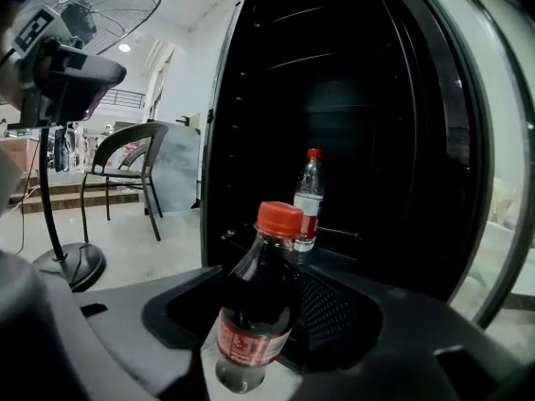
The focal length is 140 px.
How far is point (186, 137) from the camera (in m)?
1.217
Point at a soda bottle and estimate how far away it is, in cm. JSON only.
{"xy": [310, 187], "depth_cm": 29.0}
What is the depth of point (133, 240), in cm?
65.7
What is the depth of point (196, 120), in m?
1.366
